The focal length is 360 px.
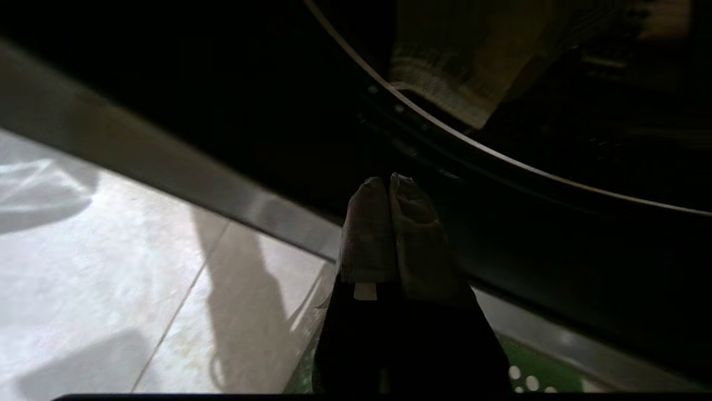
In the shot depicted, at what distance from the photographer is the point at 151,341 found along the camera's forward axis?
0.532 metres

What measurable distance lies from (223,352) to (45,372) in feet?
0.748

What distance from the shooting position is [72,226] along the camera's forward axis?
0.482 m

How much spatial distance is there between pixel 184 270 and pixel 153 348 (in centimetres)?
12.4

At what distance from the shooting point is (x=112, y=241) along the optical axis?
503mm

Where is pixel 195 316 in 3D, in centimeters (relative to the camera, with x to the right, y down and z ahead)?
(-25.2, 18.0, 55.4)

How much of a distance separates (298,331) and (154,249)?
0.888 feet

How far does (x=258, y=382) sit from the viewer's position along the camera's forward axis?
0.602 m

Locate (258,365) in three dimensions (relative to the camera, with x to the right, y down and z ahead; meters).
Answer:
(-0.167, 0.277, 0.600)

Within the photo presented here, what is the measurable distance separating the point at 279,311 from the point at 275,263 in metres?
0.084

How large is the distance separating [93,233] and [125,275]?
72 millimetres

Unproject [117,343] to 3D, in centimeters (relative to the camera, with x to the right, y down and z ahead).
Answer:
(-34.9, 20.8, 51.4)

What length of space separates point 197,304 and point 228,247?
0.099 m

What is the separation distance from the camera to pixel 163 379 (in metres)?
0.543

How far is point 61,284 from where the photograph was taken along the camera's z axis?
0.483 metres

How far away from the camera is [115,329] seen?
51.3cm

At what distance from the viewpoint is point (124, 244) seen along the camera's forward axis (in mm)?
509

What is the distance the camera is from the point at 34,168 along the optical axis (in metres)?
0.462
